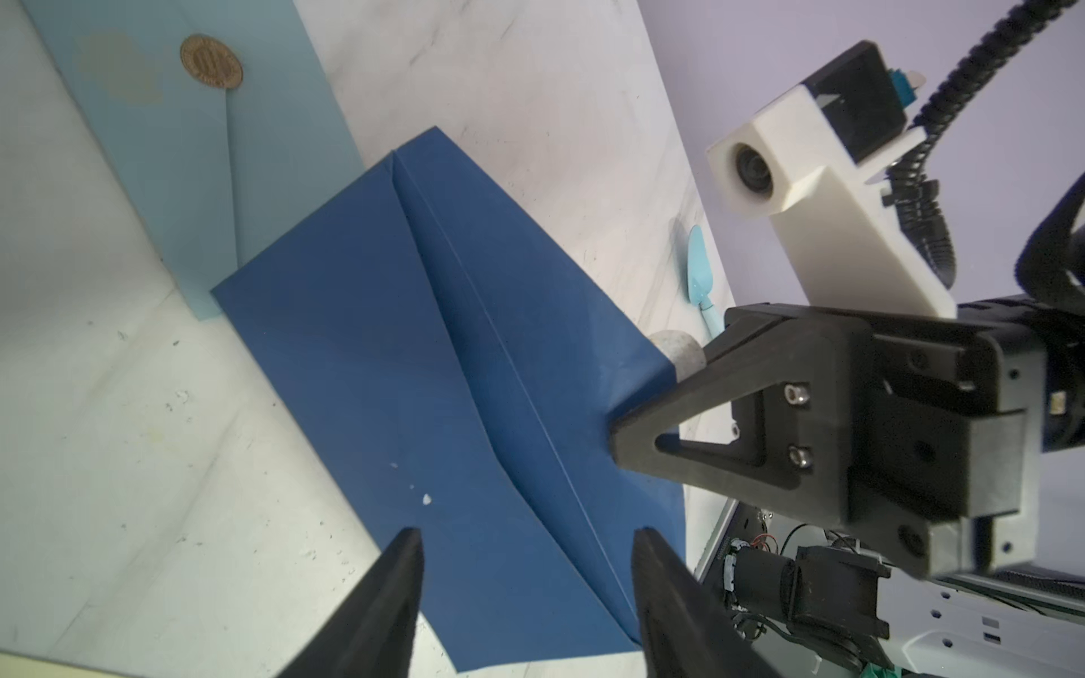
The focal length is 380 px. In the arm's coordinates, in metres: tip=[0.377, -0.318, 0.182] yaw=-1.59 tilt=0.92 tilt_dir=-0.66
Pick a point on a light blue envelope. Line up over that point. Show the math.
Light blue envelope: at (176, 176)
Going straight down, the gripper lands at: (396, 494)
Error right in the image ≈ -0.100 m
Error up in the image ≈ 0.138 m
Image right, in the arm's axes = (cos(yaw), sin(yaw)) = (cos(-1.59), sin(-1.59)) = (-0.019, -1.000)
Image up, in the arm's axes = (-sin(yaw), cos(yaw)) = (1.000, -0.019)
Move = error right × image right + error up × image up = -0.100 × (-0.019, -1.000) + 0.138 × (1.000, -0.019) = (0.140, 0.097) m
New position = tip + move = (0.377, -0.318) + (0.140, 0.097) = (0.517, -0.221) m
Distance to move = √(0.140² + 0.097²) = 0.170 m
Lined up to begin with (within 0.02 m)? 0.170 ≥ 0.02, so no
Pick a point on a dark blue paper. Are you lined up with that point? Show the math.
Dark blue paper: at (382, 363)
Going straight down, the gripper lands at: (396, 494)
Error right in the image ≈ -0.019 m
Error up in the image ≈ 0.051 m
Image right, in the arm's axes = (cos(yaw), sin(yaw)) = (cos(-1.59), sin(-1.59)) = (-0.019, -1.000)
Image up, in the arm's axes = (-sin(yaw), cos(yaw)) = (1.000, -0.019)
Move = error right × image right + error up × image up = -0.019 × (-0.019, -1.000) + 0.051 × (1.000, -0.019) = (0.051, 0.018) m
New position = tip + move = (0.377, -0.318) + (0.051, 0.018) = (0.428, -0.300) m
Distance to move = √(0.051² + 0.018²) = 0.054 m
Lined up (within 0.02 m)? 0.054 ≥ 0.02, so no
